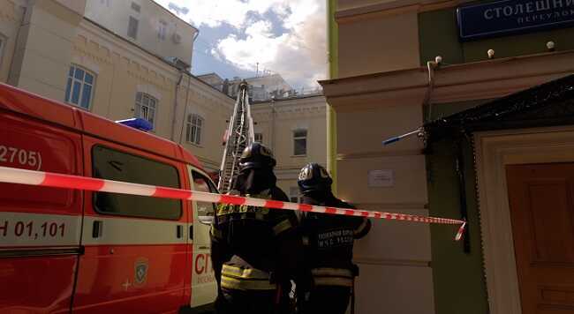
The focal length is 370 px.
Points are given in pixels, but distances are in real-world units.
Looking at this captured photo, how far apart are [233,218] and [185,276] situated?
2.10 m

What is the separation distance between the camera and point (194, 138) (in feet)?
55.7

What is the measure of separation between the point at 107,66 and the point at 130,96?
1299mm

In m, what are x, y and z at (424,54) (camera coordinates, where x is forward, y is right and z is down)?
(3.87, 1.44, -1.08)

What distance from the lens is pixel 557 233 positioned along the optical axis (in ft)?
11.1

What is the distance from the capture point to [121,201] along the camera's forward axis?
3.63 m

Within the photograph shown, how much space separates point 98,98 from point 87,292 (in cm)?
1119

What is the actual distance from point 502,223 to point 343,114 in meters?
1.80

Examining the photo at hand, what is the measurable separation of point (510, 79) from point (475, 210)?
1.23 metres

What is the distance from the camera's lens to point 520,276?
3.35 metres

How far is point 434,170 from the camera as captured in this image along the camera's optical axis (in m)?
3.49

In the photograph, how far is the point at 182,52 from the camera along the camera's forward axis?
21.5 metres

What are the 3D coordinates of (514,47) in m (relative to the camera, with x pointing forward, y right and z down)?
(3.55, 2.20, -1.06)

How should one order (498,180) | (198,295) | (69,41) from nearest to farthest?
(498,180) → (198,295) → (69,41)

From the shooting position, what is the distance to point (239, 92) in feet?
37.2

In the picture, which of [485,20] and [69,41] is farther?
[69,41]

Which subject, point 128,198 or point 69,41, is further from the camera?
point 69,41

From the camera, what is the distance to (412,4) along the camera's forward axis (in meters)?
3.93

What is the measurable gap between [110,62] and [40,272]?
40.2ft

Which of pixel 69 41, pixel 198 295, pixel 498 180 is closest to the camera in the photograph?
pixel 498 180

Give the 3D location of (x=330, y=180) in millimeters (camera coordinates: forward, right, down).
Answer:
(3125, 371, 199)

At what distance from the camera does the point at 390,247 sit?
3490 millimetres
